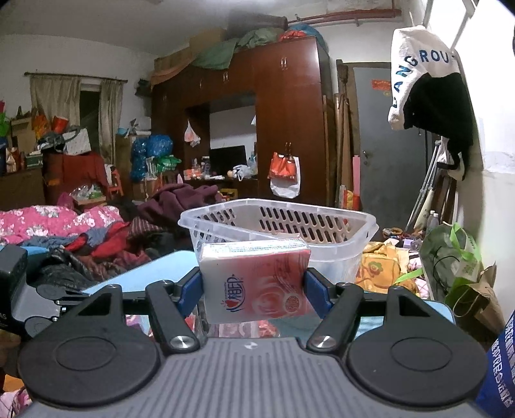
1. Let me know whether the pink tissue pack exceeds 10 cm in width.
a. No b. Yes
a.
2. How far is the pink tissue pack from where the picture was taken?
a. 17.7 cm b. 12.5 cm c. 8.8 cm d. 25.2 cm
b.
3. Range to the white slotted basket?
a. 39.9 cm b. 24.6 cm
a.
